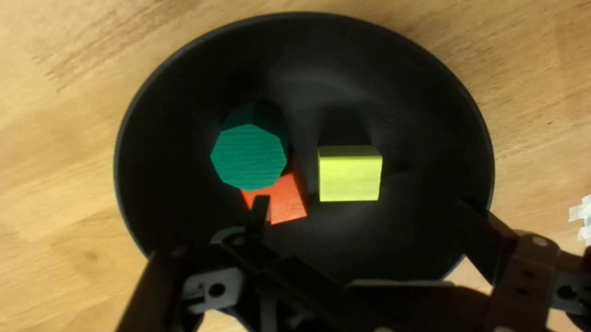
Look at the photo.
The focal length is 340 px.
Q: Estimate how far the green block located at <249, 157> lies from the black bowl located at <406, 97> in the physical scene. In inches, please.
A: 3.5 inches or so.
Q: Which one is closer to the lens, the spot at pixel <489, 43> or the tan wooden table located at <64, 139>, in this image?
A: The spot at pixel <489, 43>, it seems.
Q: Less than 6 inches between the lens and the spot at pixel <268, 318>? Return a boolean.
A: true
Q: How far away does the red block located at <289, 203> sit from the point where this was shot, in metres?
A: The depth is 0.198 metres.
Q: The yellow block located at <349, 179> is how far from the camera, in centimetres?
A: 19.2 centimetres.
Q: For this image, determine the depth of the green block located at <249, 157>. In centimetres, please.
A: It's 17.3 centimetres away.
